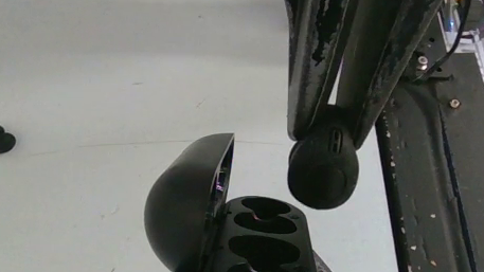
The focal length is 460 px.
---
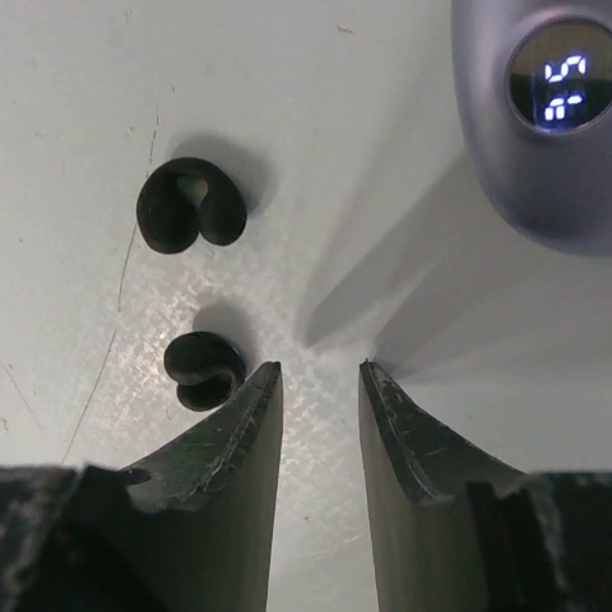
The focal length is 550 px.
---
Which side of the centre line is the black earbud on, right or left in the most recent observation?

Left

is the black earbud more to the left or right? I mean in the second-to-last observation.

Right

